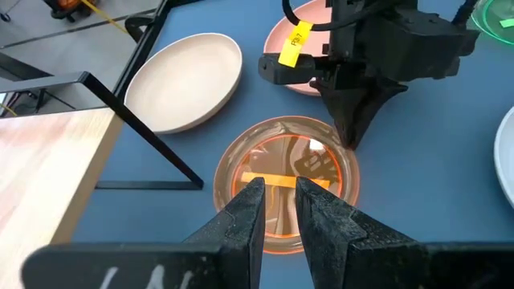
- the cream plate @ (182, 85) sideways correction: left by 0.135 m
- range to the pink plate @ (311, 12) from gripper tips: 0.376 m
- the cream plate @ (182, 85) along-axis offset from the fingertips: 0.332 m
